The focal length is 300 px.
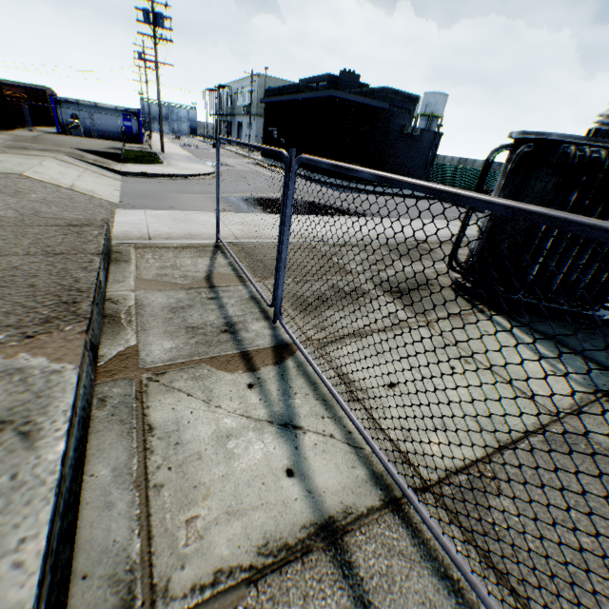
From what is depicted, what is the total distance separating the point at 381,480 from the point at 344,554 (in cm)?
63

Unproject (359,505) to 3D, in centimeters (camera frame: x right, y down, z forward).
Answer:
(40, 149, 225)

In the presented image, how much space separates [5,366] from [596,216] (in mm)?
8021

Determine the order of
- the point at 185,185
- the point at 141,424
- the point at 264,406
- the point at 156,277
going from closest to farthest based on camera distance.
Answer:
1. the point at 141,424
2. the point at 264,406
3. the point at 156,277
4. the point at 185,185

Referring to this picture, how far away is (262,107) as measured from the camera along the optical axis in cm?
4531

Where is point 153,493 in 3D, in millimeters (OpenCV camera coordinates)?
(-1056, 1323, 2133)

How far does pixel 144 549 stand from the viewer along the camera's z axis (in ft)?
6.07

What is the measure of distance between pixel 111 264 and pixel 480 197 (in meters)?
5.66

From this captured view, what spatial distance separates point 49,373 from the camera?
2.30 metres

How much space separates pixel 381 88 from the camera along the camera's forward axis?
24953 millimetres

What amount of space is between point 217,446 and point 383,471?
1.39 m

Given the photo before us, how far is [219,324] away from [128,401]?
5.00 feet

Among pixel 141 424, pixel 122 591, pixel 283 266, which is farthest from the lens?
pixel 283 266

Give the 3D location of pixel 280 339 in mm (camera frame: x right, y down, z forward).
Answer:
(-318, 454, 3984)

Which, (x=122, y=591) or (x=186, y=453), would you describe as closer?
(x=122, y=591)

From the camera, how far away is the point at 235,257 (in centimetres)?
584

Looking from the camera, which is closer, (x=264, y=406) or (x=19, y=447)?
(x=19, y=447)

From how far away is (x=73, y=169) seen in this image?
1127cm

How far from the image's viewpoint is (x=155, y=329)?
150 inches

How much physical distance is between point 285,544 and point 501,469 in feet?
6.56

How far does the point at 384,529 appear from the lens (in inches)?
83.8

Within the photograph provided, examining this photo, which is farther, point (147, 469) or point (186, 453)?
point (186, 453)

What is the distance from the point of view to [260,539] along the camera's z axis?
6.49ft
